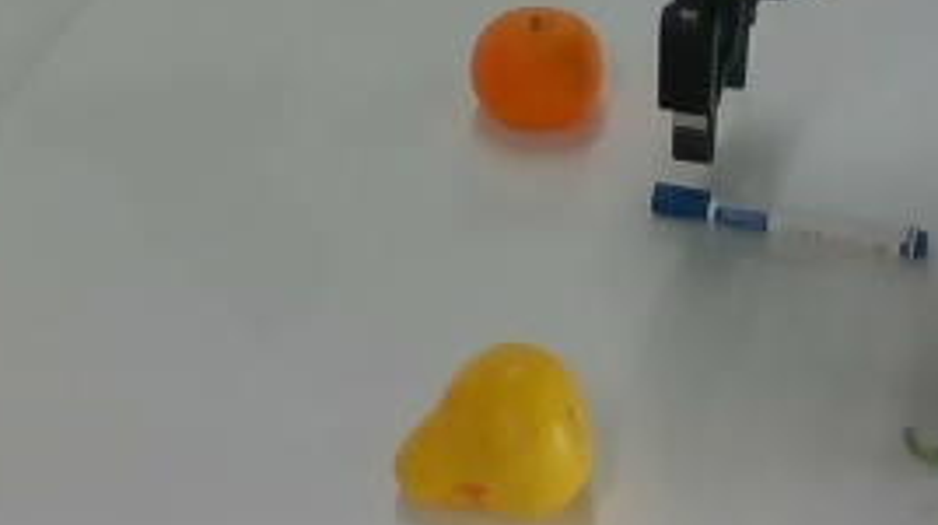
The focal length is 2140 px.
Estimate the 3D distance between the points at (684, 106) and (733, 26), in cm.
4.9
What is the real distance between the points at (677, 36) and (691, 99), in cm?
3.9
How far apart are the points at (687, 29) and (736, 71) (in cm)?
13.2
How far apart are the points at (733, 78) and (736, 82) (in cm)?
0.3
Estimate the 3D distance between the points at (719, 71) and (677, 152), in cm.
5.6
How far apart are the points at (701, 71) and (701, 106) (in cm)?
2.1
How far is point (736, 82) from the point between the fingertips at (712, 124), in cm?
3.5
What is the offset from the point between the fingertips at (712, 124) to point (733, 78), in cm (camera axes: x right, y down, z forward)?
1.5, -2.5, 2.0
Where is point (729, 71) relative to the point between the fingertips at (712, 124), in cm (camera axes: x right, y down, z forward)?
1.3, -2.9, 1.8
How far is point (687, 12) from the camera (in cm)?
104.5
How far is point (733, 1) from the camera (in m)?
1.07
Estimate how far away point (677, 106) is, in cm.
106.9
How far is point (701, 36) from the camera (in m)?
1.04
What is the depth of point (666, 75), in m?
1.06
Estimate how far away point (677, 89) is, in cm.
108.6
